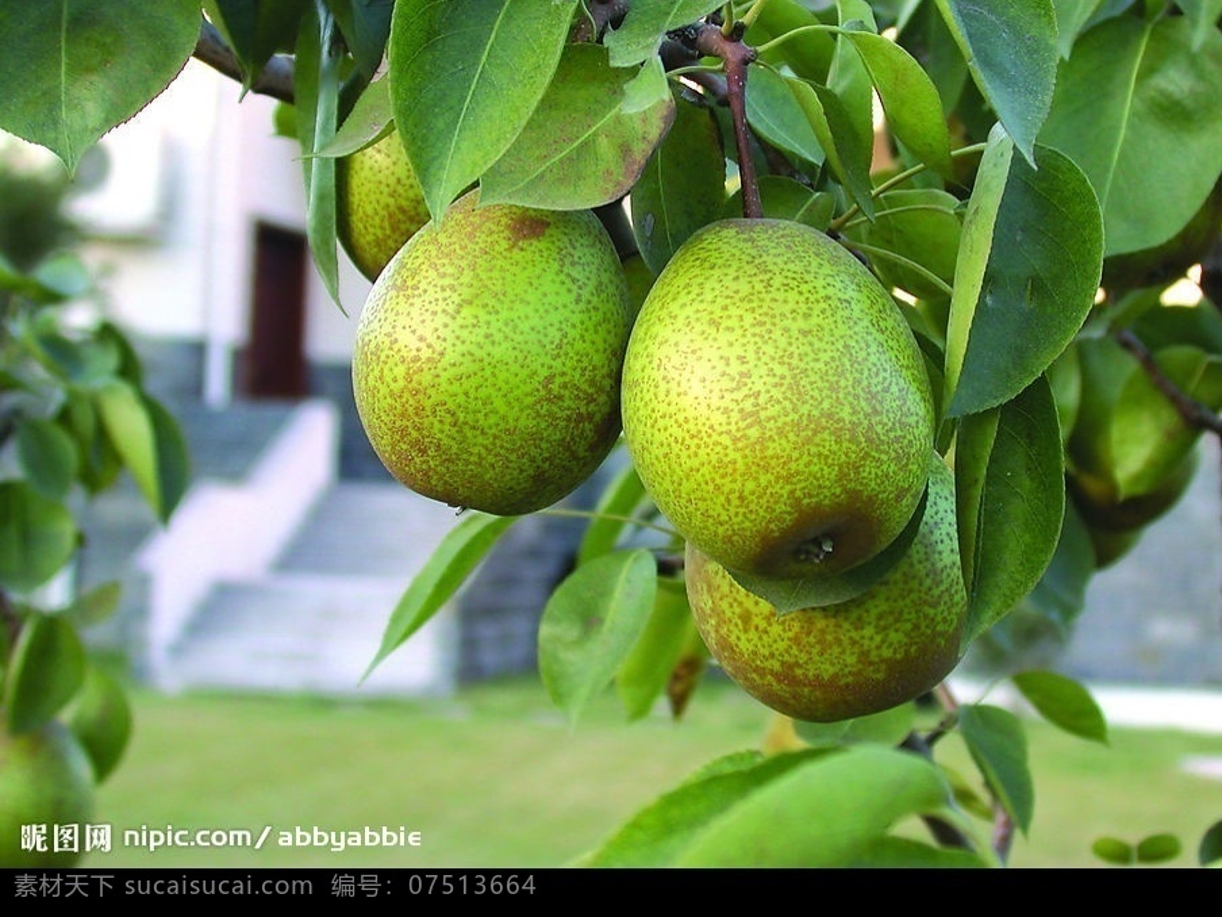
Where along the depth axis is the small branch located at (736,99), counting from the camera in centimetres? Write numbers in words.
Answer:
Fifty-four centimetres
What's the camera's distance to the glossy leaf located at (1019,275) in centimetres? Write numbers in words.
Answer:
Fifty-three centimetres
How far is the green pear located at (779,402) from me, looking through this camera in centimetres? Write numbers in words.
Answer:
Fifty-one centimetres
The surface at (1157,192) — depth in centimetres? Write numbers in words.
Answer:
Sixty-three centimetres
How far is the surface at (994,552) from me, looking through this camera in centimetres? Write numbers in words.
Answer:
Fifty-four centimetres
what's the real distance the green pear located at (779,402) to the small branch located at (736,99)
Measure in centimetres. Write numbers in words.
Answer:
Eight centimetres
Nearer to camera: the surface at (1167,126), or the surface at (792,379)?
Answer:
The surface at (792,379)
Distance of the surface at (792,379) relative to the glossy leaf located at (1019,275) in centimetres? Write numbers in words.
Answer:
Six centimetres
